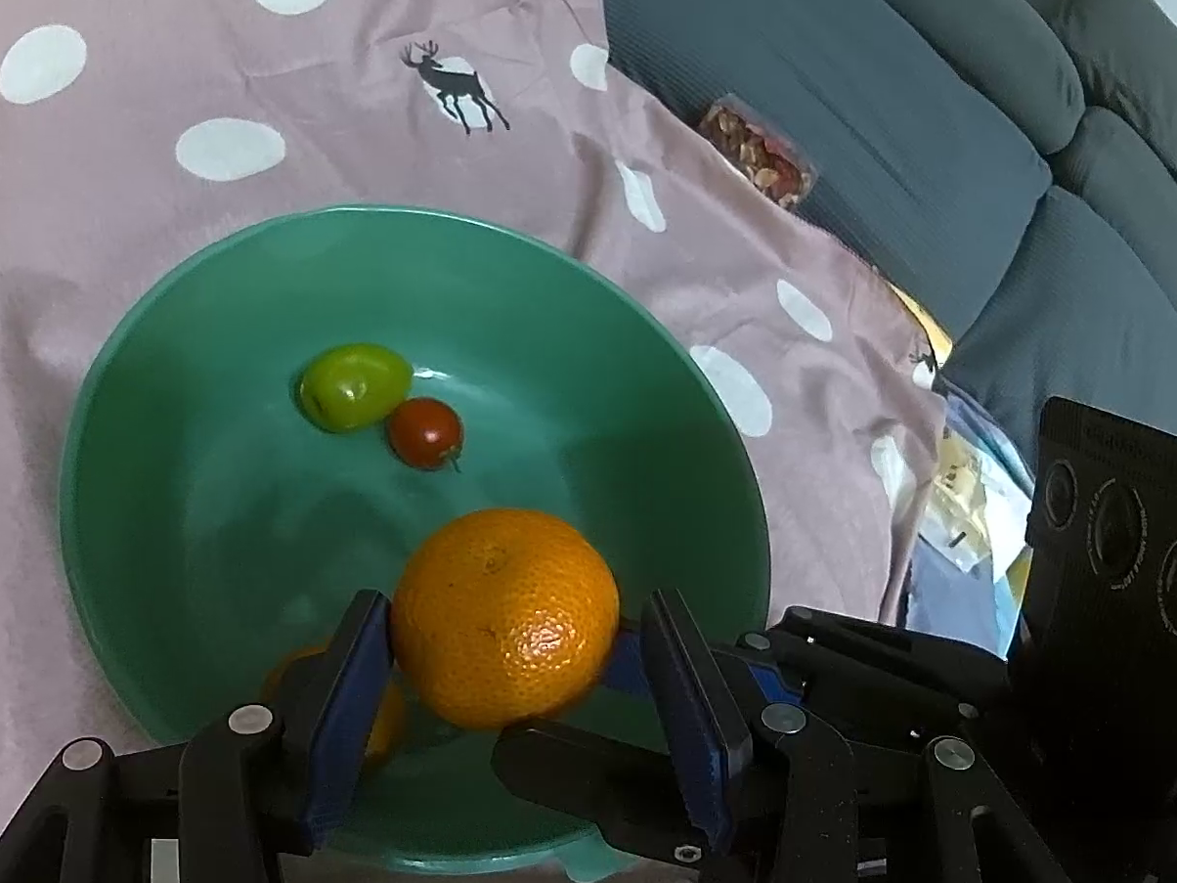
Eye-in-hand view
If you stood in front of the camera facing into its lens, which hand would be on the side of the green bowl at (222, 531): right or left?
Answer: right
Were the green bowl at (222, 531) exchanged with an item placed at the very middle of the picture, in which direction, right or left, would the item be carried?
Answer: left
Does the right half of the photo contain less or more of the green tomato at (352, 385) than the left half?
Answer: less
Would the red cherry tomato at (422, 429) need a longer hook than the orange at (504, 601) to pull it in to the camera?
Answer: yes
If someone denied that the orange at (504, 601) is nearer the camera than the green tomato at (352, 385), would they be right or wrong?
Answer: wrong
